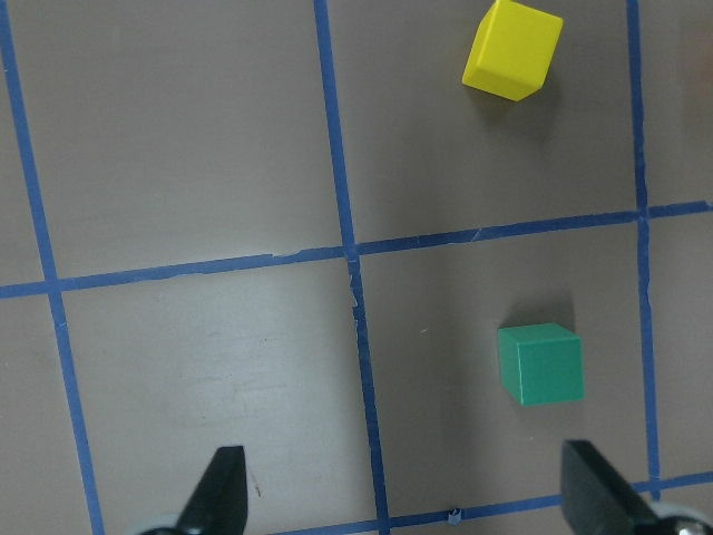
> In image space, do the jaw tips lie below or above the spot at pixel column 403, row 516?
Above.
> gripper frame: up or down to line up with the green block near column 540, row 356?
Down.
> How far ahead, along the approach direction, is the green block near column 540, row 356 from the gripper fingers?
22.7 cm.
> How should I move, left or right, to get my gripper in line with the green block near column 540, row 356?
Right.
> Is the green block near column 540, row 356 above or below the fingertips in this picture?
Above.
